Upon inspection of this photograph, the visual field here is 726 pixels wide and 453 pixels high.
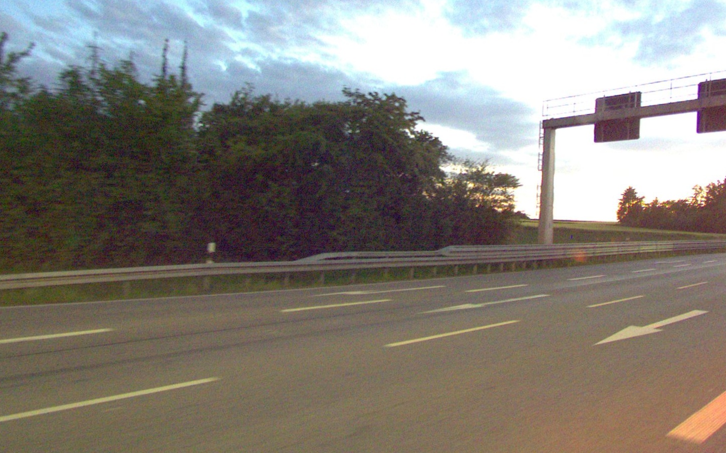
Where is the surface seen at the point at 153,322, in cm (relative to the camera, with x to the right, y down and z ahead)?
(-353, 155, 842)

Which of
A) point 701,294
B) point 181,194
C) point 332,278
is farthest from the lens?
point 332,278

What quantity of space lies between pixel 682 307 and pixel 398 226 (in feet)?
45.0

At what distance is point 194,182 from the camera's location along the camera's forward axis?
1777 centimetres

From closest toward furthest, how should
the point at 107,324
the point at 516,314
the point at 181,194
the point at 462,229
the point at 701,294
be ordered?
the point at 107,324 < the point at 516,314 < the point at 701,294 < the point at 181,194 < the point at 462,229

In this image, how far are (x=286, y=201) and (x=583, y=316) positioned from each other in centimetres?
1267

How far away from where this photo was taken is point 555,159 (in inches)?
1057

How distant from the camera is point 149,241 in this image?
53.8 ft

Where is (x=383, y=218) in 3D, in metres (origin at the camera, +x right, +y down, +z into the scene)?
(0.94, -0.35, 22.65)

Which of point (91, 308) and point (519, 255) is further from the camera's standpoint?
point (519, 255)

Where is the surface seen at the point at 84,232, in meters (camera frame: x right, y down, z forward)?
(-8.59, 0.18, 15.49)

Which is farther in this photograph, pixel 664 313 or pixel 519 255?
pixel 519 255

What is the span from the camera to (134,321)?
27.5 feet

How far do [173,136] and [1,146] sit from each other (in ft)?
15.1

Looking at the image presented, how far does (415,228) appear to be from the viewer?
23732 mm

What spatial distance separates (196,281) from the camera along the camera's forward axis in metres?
15.9

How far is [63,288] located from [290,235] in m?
9.08

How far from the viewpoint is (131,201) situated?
1631 cm

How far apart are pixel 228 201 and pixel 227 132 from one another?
5.12m

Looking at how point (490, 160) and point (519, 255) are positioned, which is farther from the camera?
point (490, 160)

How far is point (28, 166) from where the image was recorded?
1502 cm

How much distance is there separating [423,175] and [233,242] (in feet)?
28.7

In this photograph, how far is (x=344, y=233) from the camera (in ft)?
69.8
